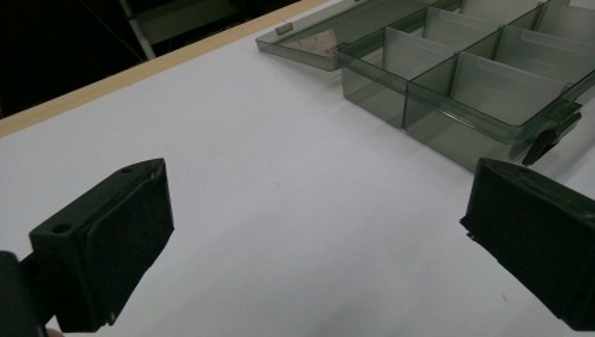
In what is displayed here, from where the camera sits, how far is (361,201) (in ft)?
0.585

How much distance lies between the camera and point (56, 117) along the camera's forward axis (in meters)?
0.301

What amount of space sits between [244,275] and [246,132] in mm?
118

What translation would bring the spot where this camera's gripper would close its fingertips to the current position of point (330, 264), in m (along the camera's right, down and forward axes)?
(0.007, 0.047, 0.042)

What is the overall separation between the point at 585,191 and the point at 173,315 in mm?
222

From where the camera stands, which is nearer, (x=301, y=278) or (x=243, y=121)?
(x=301, y=278)

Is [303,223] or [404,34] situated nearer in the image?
[303,223]

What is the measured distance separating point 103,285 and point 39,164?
0.841 ft

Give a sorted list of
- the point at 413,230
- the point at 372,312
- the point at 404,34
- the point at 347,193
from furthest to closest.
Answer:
the point at 404,34
the point at 347,193
the point at 413,230
the point at 372,312

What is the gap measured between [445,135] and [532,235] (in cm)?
12.8

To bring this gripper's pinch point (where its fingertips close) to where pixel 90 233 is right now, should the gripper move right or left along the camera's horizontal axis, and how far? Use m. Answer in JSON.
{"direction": "left", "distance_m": 0.049}

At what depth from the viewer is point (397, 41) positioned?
0.232 meters

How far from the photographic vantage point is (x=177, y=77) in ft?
1.056

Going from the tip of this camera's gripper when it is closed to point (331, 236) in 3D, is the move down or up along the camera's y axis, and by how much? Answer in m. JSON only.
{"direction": "down", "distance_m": 0.035}

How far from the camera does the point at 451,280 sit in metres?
0.140

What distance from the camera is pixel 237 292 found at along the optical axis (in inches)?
5.94

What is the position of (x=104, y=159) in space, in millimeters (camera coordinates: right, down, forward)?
(-154, -7, 242)

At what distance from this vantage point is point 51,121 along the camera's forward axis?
296 mm

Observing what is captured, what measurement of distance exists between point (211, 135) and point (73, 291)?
194 mm

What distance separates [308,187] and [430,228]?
0.073m

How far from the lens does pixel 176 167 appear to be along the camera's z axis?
8.75 inches

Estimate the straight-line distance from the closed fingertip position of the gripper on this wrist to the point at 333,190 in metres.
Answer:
0.077

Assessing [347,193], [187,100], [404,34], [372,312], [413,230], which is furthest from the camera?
[187,100]

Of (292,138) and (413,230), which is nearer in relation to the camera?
(413,230)

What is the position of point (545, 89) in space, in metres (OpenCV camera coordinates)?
(0.136, -0.044, 0.166)

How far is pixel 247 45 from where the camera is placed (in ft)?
1.155

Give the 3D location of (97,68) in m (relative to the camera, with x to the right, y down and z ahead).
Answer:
(-1.011, -0.508, 1.529)
